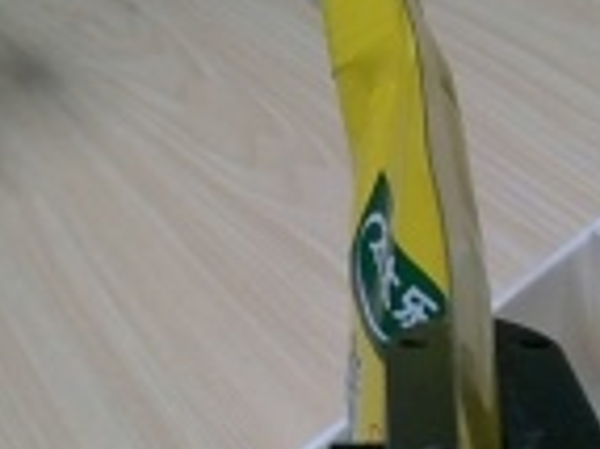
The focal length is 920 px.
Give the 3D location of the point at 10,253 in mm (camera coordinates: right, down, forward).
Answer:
(-134, 15, 439)

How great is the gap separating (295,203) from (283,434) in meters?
0.119

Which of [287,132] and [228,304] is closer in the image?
[228,304]

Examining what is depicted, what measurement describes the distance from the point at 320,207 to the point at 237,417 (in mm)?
106

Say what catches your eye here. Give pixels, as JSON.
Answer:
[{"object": "thin pouch", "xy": [409, 241]}]

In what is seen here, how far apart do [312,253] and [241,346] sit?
51 millimetres

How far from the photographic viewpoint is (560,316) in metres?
0.269

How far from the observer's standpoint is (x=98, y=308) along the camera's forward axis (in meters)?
0.393

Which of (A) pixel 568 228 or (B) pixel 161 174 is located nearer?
(A) pixel 568 228

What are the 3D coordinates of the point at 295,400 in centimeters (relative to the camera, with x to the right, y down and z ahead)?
(-0.1, 6.3, 32.4)

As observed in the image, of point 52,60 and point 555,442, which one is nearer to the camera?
point 555,442

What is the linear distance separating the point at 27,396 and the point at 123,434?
0.054m

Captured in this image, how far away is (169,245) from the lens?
0.409 m

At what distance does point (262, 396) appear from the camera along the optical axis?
0.330 metres

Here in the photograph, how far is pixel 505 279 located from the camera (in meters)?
0.335

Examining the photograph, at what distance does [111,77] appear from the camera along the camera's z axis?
1.730 ft

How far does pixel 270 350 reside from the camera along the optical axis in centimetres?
34.5

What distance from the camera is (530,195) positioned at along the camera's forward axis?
361 mm
